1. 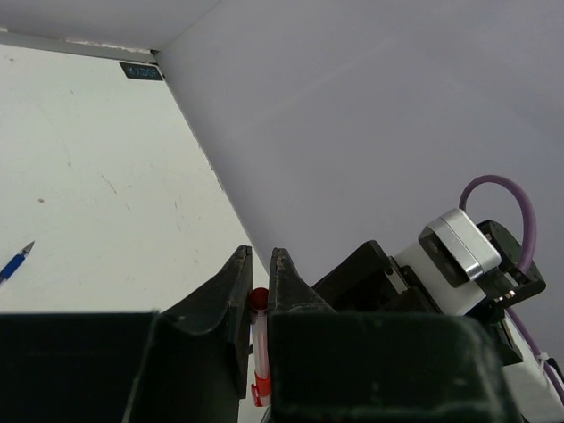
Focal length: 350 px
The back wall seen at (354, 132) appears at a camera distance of 28 inches.
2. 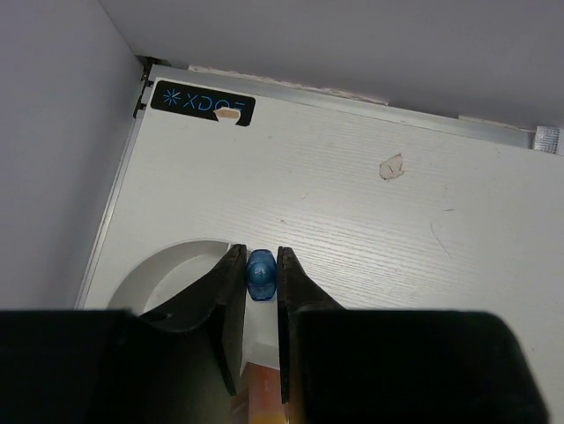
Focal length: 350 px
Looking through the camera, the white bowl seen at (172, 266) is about 11 inches away.
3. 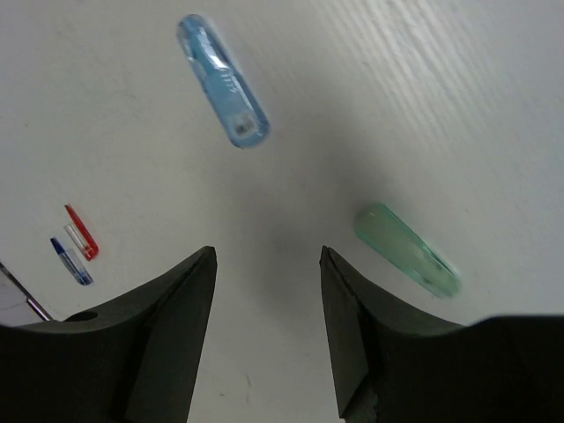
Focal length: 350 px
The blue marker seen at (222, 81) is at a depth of 8 inches.
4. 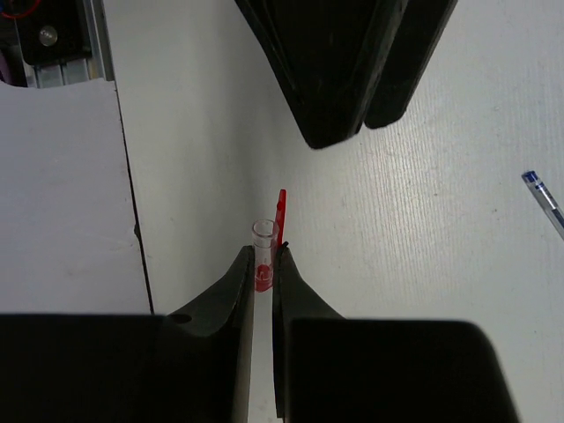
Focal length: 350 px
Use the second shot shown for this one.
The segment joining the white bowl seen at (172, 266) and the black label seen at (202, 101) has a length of 7 inches.
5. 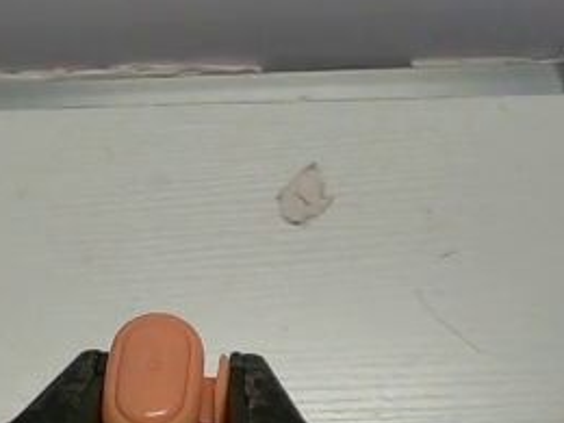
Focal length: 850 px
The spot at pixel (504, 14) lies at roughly 17 inches from the camera.
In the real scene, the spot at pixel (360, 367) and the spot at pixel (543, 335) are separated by 3 inches, point to point.
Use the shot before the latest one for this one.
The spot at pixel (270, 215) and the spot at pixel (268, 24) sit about 10 inches from each other.
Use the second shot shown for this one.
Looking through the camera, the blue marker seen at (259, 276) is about 5 inches away.
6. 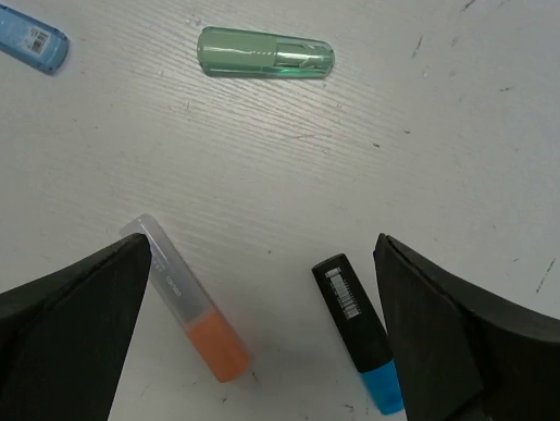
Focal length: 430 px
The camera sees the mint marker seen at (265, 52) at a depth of 10 inches.
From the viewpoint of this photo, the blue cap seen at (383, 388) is 11 inches away.
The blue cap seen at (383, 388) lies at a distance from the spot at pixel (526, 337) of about 9 inches.
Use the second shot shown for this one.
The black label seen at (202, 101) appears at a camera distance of 15 inches.
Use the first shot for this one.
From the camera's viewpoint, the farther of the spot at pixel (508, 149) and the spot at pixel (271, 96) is the spot at pixel (271, 96).
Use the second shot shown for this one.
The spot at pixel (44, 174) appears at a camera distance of 12 inches.
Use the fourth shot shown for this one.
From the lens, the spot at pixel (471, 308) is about 13 inches away.
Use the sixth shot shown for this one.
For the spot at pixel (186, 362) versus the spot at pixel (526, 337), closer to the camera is the spot at pixel (526, 337).
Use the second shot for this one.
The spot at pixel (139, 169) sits 14 inches from the camera.
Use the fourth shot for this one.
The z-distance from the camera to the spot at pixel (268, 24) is 3 inches.
